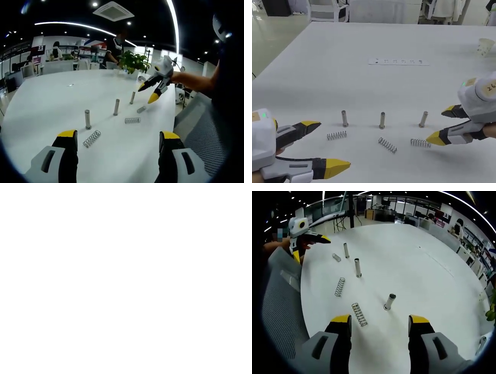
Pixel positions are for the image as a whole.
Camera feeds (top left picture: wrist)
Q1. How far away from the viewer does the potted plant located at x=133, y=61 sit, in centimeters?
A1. Looks like 78.8 centimeters.

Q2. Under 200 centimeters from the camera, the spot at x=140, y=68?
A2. Yes

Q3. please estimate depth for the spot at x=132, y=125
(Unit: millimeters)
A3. It's about 236 millimeters away.

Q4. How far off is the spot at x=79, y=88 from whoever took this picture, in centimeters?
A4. It's about 43.0 centimeters away.

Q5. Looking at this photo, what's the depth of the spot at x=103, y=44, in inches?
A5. Roughly 171.8 inches.

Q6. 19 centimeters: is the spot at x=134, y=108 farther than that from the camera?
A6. Yes

